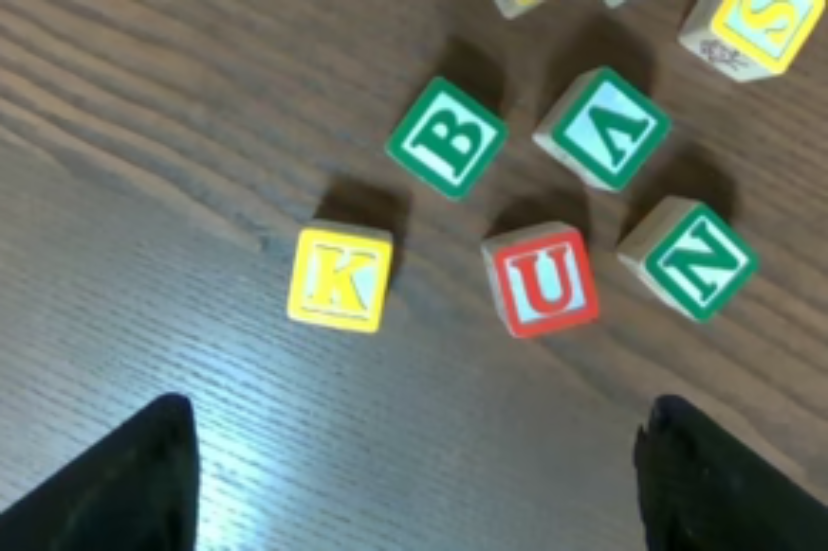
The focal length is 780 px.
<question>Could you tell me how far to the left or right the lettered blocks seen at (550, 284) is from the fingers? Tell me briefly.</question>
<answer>Just about 4.4 centimetres to the right.</answer>
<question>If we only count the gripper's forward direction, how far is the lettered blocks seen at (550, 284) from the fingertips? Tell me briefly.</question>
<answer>13.9 centimetres in the pointing direction.</answer>
